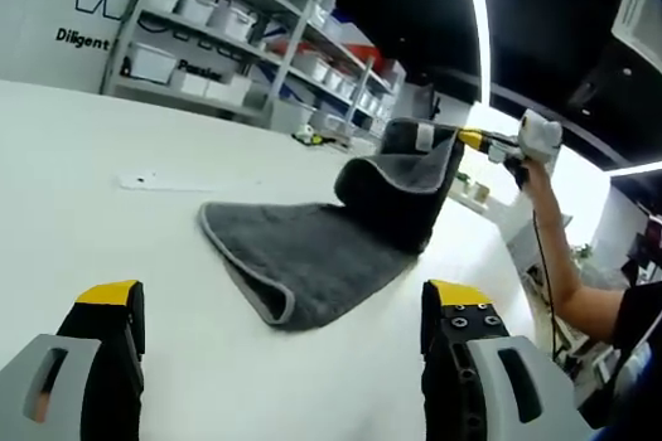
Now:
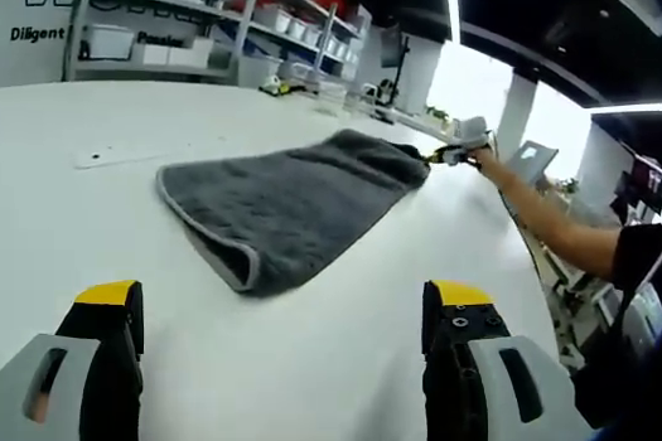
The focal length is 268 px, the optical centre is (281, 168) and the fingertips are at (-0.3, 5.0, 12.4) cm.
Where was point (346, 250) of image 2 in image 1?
[365, 299]
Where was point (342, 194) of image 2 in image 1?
[365, 250]
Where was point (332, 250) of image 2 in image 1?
[353, 298]
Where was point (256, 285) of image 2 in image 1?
[288, 321]
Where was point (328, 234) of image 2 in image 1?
[350, 284]
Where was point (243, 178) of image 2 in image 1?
[280, 224]
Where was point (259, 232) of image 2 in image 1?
[292, 274]
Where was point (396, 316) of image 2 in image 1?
[403, 362]
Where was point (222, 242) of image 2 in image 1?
[261, 280]
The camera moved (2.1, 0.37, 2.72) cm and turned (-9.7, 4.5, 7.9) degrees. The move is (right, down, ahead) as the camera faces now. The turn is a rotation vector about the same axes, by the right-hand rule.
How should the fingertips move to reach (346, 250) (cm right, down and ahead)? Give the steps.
In image 1: (365, 299)
Lens distortion: too large to triangulate
Depth by eye: about 24.8 cm
Right of the camera: about 6.3 cm
Down from the camera: about 8.0 cm
From the fingertips = (right, down, depth) - fingertips = (6.3, 8.0, 24.8) - (-0.3, 5.0, 12.4) = (6.6, 3.0, 12.4) cm
Would closing now pinch that exact spot? no
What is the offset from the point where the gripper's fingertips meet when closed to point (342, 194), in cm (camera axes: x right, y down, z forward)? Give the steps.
In image 1: (365, 250)
Lens distortion: small
Corrected for the turn = (365, 250) rotated by (9.7, -4.5, -7.9) degrees = (347, 191)
Parallax in x = 347 - 342 = 5 px, too small to triangulate
Depth by eye: about 35.5 cm
Right of the camera: about 8.2 cm
Down from the camera: about 3.6 cm
From the fingertips = (right, down, depth) - fingertips = (8.2, 3.6, 35.5) - (-0.3, 5.0, 12.4) = (8.5, -1.4, 23.1) cm
Would closing now pinch that exact spot? no
